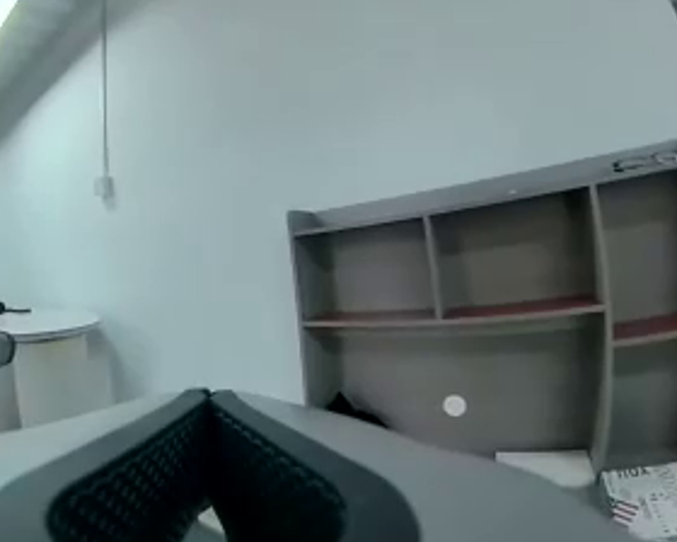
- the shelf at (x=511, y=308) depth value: 75.3 centimetres
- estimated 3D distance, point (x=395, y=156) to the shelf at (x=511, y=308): 41.9 centimetres
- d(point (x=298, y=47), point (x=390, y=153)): 42.5 centimetres
